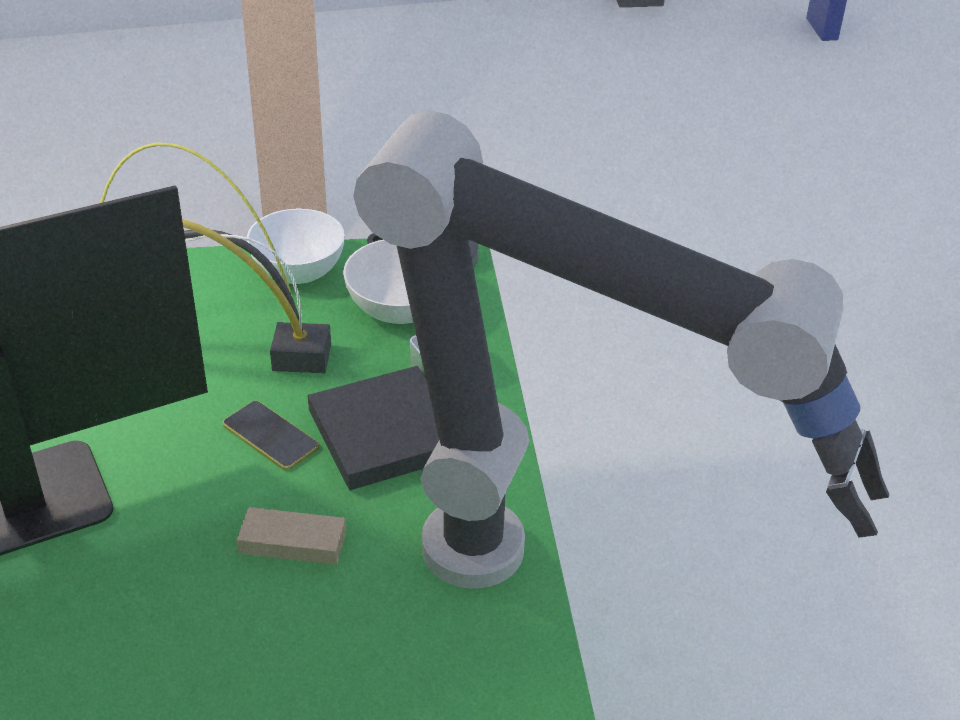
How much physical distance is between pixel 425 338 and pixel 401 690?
0.439m

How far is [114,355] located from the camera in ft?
5.675

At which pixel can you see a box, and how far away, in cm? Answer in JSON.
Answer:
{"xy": [377, 426], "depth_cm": 190.0}

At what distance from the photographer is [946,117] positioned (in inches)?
163.11

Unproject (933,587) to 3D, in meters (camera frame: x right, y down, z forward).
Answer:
(0.930, 0.466, 2.682)

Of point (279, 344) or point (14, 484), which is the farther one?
point (279, 344)

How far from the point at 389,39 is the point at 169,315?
2.909 m

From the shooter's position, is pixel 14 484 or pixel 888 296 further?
pixel 888 296

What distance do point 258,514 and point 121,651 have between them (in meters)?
0.255

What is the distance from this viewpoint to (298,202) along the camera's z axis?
3393mm

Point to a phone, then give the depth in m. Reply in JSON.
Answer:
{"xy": [271, 435], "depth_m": 1.915}

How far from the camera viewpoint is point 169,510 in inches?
71.23

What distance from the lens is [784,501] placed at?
2.856 metres

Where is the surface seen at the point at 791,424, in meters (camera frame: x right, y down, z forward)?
(0.725, 0.150, 3.044)

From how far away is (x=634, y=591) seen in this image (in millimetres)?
2655

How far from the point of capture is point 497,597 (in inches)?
67.23

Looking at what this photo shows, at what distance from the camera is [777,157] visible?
12.912 ft

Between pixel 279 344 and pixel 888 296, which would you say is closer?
pixel 279 344

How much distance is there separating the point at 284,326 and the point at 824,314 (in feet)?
3.141
